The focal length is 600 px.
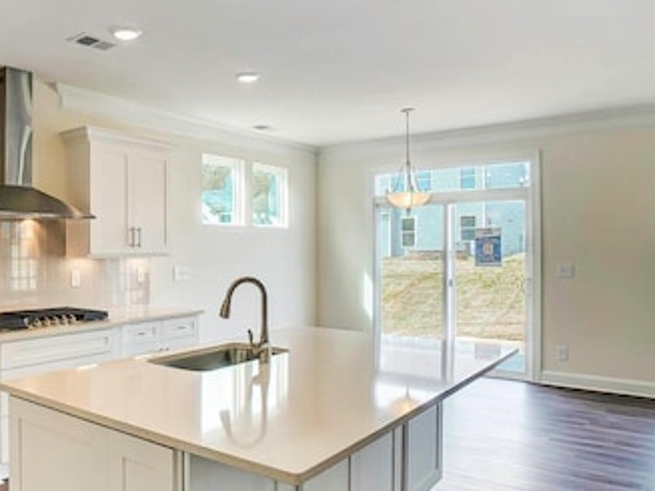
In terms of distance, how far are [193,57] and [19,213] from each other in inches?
59.9

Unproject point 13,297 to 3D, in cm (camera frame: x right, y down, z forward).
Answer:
(-224, 37, 397)

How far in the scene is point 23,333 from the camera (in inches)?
130

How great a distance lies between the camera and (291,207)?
7266mm

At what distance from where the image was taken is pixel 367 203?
740cm

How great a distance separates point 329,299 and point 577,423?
3.25 m

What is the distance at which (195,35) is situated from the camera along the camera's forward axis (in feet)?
11.4

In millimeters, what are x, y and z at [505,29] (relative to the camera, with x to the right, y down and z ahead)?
(973, -1234, 3747)

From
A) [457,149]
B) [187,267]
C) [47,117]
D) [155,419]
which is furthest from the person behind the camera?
[457,149]

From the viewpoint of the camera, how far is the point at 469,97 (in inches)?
212

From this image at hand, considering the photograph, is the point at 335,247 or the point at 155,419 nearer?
the point at 155,419

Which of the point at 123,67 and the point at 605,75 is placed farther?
the point at 605,75

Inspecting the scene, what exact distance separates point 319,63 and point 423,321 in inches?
149

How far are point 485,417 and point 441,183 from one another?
2.80m

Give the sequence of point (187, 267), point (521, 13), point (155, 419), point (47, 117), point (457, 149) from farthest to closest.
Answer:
point (457, 149) → point (187, 267) → point (47, 117) → point (521, 13) → point (155, 419)

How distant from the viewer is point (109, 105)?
476 cm

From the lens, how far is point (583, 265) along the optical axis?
6.36m

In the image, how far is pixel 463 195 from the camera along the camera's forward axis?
271 inches

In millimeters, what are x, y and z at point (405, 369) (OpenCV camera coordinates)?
(295, 505, 2569)

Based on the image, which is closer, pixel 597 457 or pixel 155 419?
pixel 155 419

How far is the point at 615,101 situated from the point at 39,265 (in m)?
5.02

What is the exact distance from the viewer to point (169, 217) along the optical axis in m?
5.03

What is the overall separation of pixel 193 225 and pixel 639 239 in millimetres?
4049
